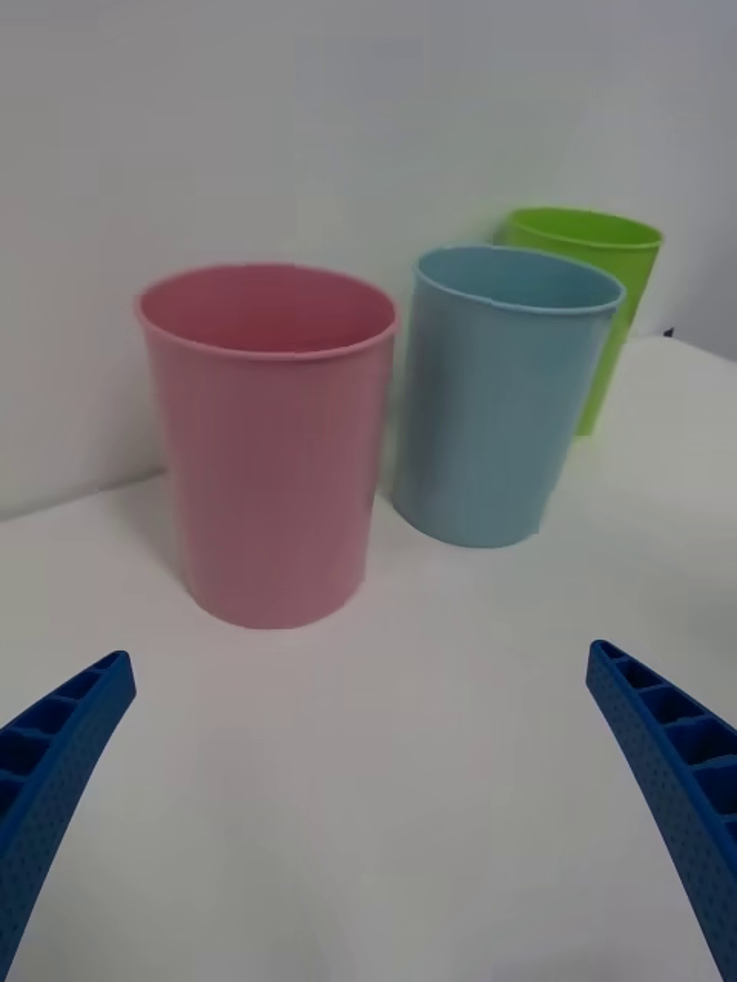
Question: Verify: width of the light blue bin at <498, 392> > 40 centimeters? Format: JSON
Answer: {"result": false}

Question: What would a ruler say the light blue bin at <498, 392> is, lengthwise? Report lengths in cm. A rough figure will do. Format: JSON
Answer: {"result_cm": 27}

Question: Judging by the image, how wide do you think the pink bin at <275, 447> is? Report lengths in cm. A rough figure will do. Format: JSON
Answer: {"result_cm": 14}

Question: From where the camera stands, is the light blue bin at <498, 392> or the pink bin at <275, 447> closer? Format: JSON
Answer: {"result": "pink bin"}

Question: Report the longest visible dimension of the pink bin at <275, 447>. Report lengths in cm. A rough figure will do. Format: JSON
Answer: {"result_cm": 27}

